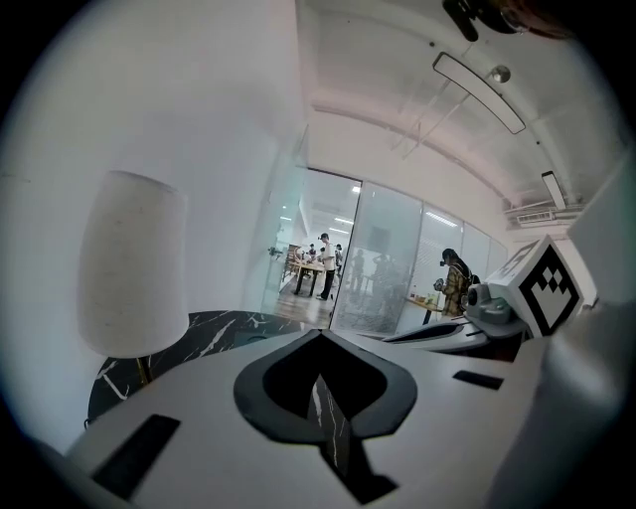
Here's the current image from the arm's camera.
The spot at pixel (372, 189) sits 2.10 m from the camera.
The spot at pixel (438, 267) lies at roughly 2.19 m from the camera.
Looking through the camera, the spot at pixel (387, 178) is about 2.08 m away.
Going straight from the spot at pixel (438, 267) to the spot at pixel (265, 320) covers 2.80 m.
